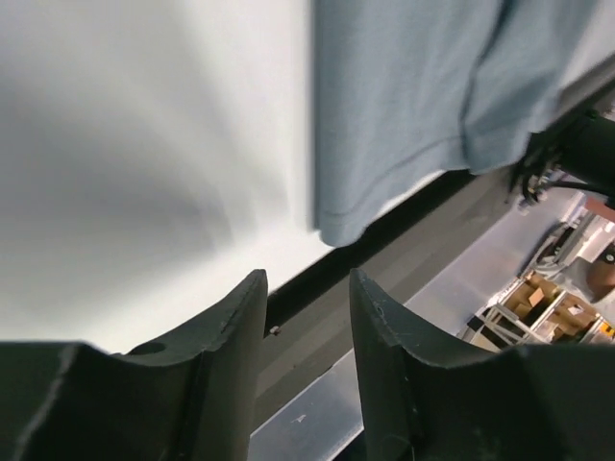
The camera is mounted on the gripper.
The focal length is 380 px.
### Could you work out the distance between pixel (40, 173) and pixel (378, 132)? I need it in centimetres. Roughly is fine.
About 13 cm apart.

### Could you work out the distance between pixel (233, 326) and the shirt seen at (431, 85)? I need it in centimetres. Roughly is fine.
About 16 cm apart.

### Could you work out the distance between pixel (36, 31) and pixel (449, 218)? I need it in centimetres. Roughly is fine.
About 29 cm apart.

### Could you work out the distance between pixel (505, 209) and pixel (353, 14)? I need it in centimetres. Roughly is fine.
About 35 cm apart.

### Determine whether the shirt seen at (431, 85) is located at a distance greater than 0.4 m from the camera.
No.

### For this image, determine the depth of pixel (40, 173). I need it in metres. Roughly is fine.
The camera is 0.10 m from pixel (40, 173).

